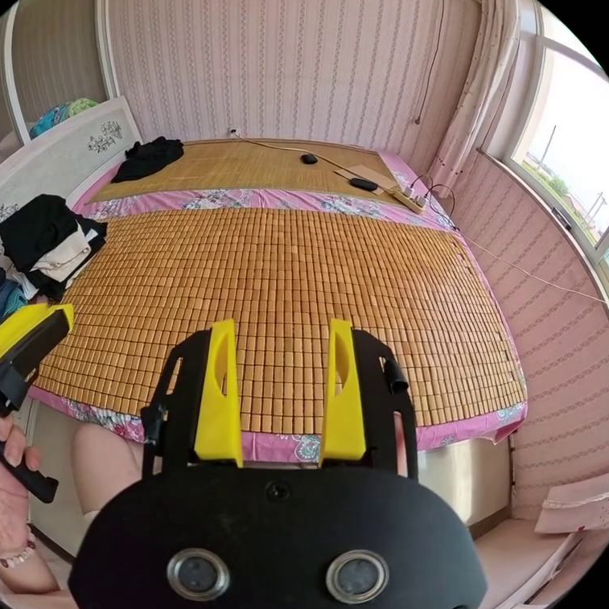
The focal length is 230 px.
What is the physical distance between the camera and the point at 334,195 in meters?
1.048

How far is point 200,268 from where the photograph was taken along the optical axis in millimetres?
706

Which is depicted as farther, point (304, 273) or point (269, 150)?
point (269, 150)

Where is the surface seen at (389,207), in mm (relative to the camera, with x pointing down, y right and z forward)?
(-491, 439, 1061)

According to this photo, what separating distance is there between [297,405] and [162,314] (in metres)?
0.469

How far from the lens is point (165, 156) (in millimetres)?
1174

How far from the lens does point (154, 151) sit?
1.148 meters

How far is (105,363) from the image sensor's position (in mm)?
474

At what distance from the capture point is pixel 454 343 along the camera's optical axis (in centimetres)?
65.3

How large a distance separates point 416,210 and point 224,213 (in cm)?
94.9

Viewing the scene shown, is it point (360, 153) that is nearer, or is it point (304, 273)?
point (304, 273)

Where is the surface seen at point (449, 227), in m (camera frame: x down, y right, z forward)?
(-0.411, 0.779, 1.049)

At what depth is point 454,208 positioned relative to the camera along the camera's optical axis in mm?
1629

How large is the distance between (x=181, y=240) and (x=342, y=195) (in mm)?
784

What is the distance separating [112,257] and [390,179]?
1542 millimetres

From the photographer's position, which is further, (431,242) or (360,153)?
(360,153)

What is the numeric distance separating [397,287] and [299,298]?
34.8cm

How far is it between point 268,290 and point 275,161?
1.007 meters

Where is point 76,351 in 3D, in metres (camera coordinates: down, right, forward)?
(0.141, -0.708, 0.471)

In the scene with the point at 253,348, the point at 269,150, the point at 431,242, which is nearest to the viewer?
the point at 253,348

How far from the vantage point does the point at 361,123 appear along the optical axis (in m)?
1.432

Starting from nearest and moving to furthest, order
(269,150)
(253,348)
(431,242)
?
1. (253,348)
2. (431,242)
3. (269,150)

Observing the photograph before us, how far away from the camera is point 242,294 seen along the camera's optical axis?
0.665 metres
